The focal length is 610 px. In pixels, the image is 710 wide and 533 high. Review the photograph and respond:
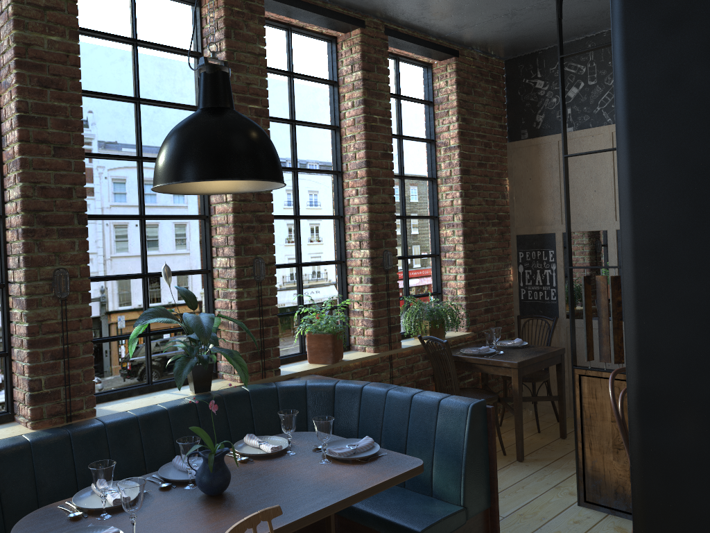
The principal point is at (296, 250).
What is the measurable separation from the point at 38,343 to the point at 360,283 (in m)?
2.39

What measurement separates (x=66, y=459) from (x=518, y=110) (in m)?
4.86

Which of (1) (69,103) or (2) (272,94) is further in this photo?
(2) (272,94)

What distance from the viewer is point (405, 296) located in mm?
5055

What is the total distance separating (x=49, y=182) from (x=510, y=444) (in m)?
3.88

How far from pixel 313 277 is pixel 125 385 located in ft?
5.22

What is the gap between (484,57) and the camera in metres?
5.58

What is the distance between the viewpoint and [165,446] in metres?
3.08

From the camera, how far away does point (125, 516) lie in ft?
7.33

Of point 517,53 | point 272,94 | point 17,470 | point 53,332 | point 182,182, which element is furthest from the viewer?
point 517,53

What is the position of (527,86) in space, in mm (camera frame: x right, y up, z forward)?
(2135, 1520, 5656)

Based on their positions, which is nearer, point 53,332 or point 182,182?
point 182,182

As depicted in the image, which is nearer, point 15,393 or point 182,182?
point 182,182

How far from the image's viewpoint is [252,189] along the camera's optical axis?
2.64m

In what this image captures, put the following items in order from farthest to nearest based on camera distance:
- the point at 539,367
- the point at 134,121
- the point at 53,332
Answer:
the point at 539,367
the point at 134,121
the point at 53,332

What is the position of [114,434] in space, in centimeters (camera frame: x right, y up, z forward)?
(-88, -88, 294)

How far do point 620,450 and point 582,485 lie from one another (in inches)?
13.4

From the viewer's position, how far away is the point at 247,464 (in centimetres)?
272

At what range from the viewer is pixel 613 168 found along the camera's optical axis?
16.7ft

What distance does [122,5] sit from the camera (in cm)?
354

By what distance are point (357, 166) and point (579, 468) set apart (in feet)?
8.04

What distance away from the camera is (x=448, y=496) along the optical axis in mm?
2930

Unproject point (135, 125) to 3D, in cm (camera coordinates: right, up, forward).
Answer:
(-95, 73, 357)
